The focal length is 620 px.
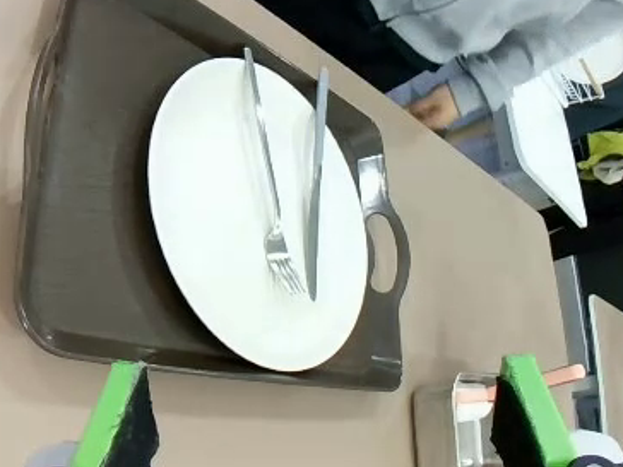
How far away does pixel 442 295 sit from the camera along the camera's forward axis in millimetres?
760

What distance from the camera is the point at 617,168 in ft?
12.312

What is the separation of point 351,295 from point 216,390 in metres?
0.174

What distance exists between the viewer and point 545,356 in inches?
41.30

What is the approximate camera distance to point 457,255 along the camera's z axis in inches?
32.55

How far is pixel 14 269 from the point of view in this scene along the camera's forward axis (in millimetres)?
329

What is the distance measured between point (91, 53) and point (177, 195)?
117mm

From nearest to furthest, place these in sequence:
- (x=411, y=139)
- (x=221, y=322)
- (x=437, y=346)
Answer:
1. (x=221, y=322)
2. (x=437, y=346)
3. (x=411, y=139)

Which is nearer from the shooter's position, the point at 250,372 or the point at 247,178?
the point at 250,372

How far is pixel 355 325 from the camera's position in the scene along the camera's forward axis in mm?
581

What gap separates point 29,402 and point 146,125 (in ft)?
0.690

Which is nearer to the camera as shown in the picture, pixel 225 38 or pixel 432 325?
pixel 225 38

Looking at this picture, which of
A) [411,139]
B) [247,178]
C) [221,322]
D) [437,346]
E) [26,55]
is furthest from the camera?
[411,139]

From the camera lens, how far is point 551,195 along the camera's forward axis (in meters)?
1.423

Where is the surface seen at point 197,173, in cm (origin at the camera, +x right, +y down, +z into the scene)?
(-8.3, -4.3, 44.7)

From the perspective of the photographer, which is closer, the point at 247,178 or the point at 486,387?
the point at 247,178

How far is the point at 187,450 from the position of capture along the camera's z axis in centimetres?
39.6

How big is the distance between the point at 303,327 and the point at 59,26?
0.295m

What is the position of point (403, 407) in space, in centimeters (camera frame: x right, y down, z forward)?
(9.4, 18.1, 62.3)

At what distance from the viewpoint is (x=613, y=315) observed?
2.259 meters

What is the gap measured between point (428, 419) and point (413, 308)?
13.1 cm

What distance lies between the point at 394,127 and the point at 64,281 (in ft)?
1.660

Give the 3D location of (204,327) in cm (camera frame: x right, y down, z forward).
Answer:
(-7.5, 6.7, 43.1)
